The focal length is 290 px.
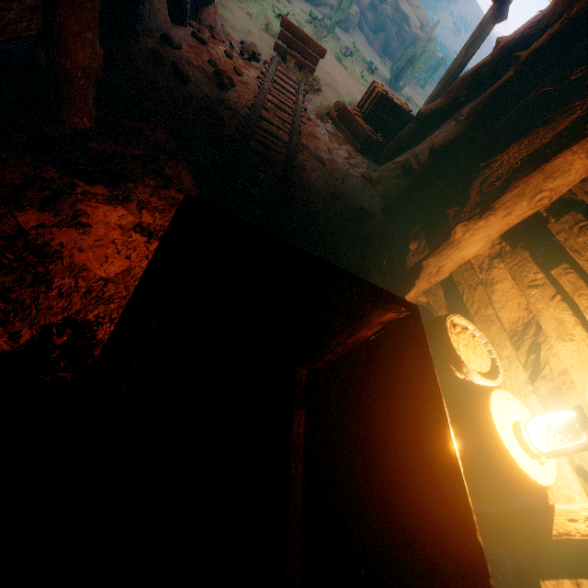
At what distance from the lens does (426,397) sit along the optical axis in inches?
40.3

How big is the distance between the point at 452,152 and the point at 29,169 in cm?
506

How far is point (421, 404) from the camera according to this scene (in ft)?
3.39

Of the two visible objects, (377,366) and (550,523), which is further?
(550,523)

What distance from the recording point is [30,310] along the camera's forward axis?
1.80m

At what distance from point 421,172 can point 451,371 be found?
380 centimetres

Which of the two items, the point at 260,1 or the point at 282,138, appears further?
the point at 260,1

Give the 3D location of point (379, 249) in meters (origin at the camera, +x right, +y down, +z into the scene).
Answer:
(1.34, -0.70, 4.59)

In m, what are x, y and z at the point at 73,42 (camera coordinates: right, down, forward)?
(-1.65, -1.87, 2.19)

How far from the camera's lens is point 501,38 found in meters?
4.36

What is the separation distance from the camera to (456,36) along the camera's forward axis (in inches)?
2544

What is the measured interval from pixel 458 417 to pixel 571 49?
4506 mm

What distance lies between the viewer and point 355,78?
1427 centimetres

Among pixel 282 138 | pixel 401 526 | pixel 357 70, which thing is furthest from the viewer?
pixel 357 70

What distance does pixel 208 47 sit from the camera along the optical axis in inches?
201

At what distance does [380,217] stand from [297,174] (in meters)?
1.75

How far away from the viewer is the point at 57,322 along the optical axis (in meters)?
1.85

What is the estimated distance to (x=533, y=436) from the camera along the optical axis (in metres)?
1.89

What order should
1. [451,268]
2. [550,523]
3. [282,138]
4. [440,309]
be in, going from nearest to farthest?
[550,523] → [451,268] → [440,309] → [282,138]

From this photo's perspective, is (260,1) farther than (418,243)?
Yes

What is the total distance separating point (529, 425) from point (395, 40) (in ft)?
114

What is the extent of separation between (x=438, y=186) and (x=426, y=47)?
112 feet

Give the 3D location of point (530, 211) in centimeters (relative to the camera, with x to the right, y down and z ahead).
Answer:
(239, -83, 296)
